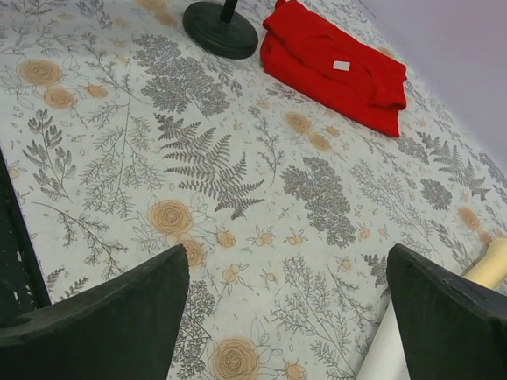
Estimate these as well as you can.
- gap fingertips the white microphone located at (374, 378): 23 centimeters
